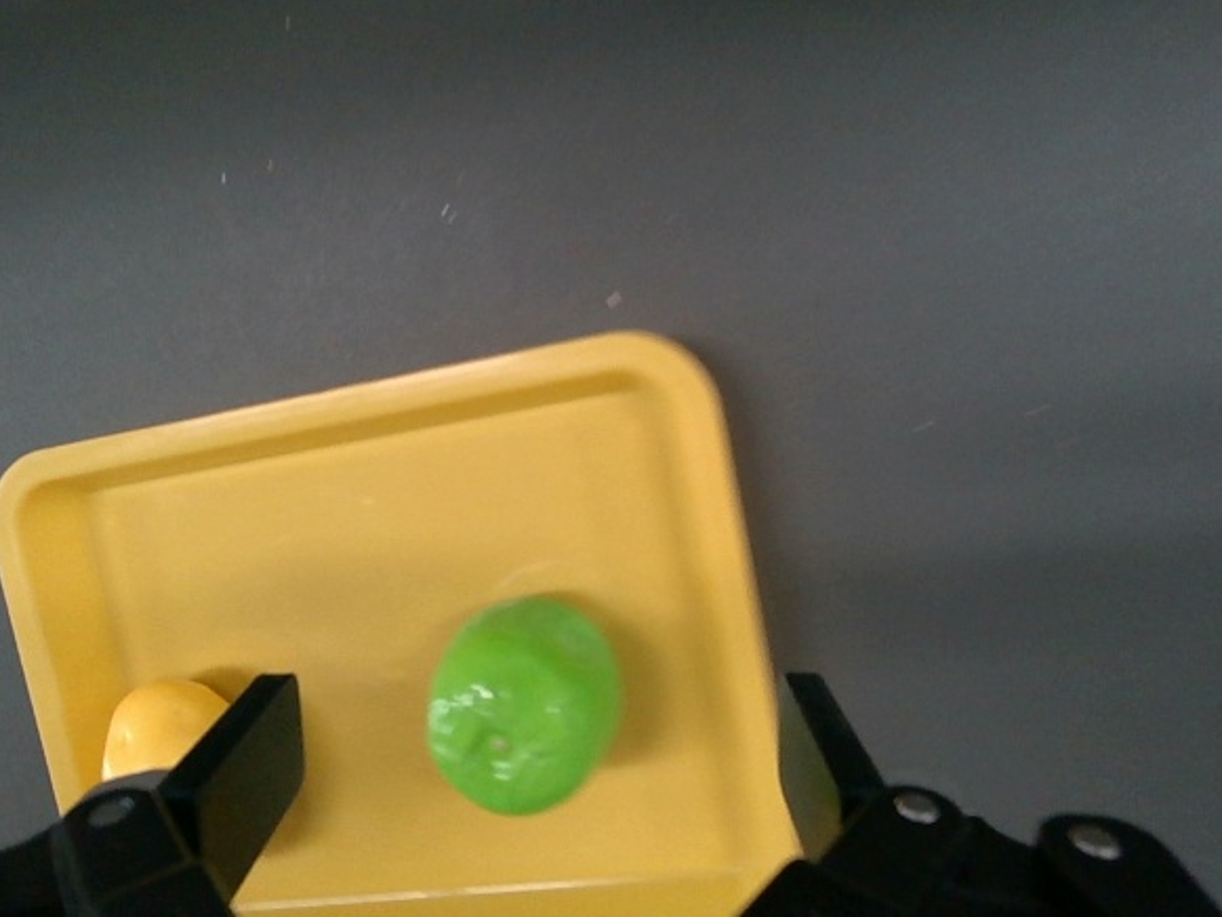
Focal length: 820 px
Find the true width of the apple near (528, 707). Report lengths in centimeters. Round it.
7 cm
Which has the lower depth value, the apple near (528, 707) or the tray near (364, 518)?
the apple
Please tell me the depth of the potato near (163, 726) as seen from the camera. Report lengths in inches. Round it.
13 in
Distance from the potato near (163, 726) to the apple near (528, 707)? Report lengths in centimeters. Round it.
15 cm
